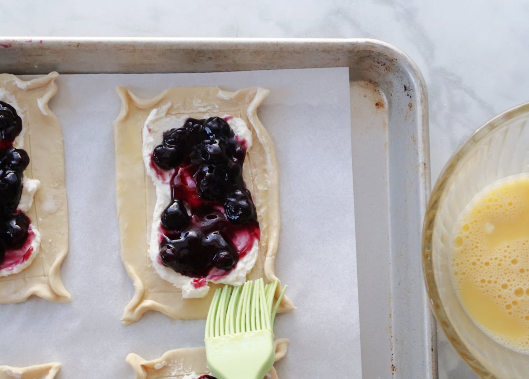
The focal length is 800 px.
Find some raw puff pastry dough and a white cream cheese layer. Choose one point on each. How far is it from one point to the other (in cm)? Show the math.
Raw puff pastry dough: at (146, 195), depth ~ 41.5 cm
White cream cheese layer: at (164, 198), depth ~ 40.9 cm
Offset across the image ~ 1.0 cm
Depth offset = 41.5 - 40.9 = 0.6 cm
Straight-line distance = sqrt(offset across the image**2 + depth offset**2) = sqrt(1.0**2 + 0.6**2) = 1.2 cm
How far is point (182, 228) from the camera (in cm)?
40.4
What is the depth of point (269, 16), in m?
0.44
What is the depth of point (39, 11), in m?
0.43
